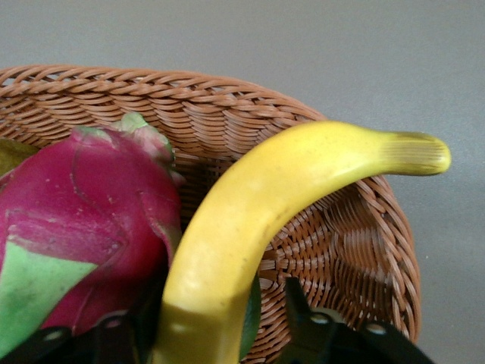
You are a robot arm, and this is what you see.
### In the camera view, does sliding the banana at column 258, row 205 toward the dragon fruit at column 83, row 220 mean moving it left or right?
left

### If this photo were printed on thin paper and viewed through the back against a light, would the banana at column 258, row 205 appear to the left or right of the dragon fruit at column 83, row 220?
left

